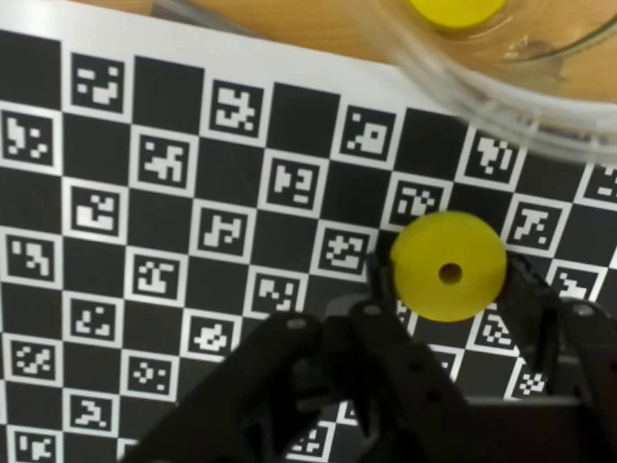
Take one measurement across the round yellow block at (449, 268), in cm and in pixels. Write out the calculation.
Actual span ≈ 3.5 cm
Edges: (442, 212), (456, 320)
Span in pixels = sqrt((456 - 442)^2 + (320 - 212)^2) = 109 px
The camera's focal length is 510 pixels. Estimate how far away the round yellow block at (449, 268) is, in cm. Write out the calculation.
Distance from the camera = focal length * actual span / span in pixels = 510 * 3.5 / 109 = 16.4 cm
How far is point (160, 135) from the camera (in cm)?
15.3
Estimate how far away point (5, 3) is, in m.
0.139
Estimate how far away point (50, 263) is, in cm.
16.6
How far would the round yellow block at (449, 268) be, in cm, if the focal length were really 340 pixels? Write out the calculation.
Distance from the camera = focal length * actual span / span in pixels = 340 * 3.5 / 109 = 10.9 cm
